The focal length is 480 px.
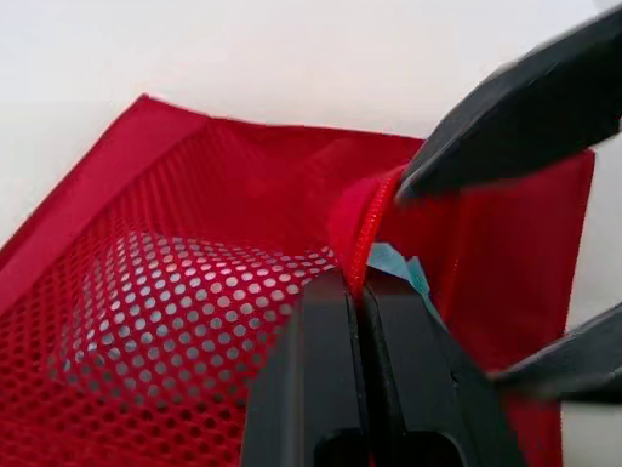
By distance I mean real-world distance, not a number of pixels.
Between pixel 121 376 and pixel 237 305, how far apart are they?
3.0cm

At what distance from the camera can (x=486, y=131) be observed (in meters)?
0.107

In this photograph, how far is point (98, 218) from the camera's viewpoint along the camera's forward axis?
162 millimetres

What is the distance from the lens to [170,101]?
0.226m

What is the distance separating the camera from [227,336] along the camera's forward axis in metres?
0.107

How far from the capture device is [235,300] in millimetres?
112

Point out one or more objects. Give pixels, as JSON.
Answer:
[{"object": "mesh pocket", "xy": [158, 297]}]

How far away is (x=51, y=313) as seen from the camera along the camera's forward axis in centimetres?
12.4

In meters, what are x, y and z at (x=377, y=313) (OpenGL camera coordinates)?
(0.010, -0.012, -0.073)

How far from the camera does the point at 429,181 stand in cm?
10.8

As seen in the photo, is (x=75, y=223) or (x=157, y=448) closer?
(x=157, y=448)

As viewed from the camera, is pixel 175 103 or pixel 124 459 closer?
pixel 124 459

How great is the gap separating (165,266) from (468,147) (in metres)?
0.080

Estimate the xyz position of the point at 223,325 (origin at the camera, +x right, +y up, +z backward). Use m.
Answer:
(-0.020, -0.021, -0.109)

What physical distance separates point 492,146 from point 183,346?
0.276ft

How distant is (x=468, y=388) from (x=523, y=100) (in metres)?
0.070

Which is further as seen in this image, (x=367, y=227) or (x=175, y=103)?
(x=175, y=103)

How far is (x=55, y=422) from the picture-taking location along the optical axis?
0.104 m
